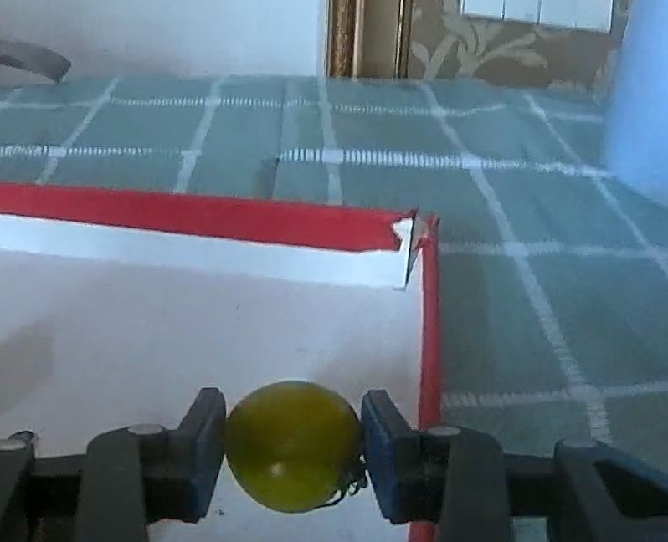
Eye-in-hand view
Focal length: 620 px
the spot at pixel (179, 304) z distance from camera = 25.3 cm
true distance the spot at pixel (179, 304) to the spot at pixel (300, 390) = 13.1 cm
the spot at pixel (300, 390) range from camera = 13.5 cm
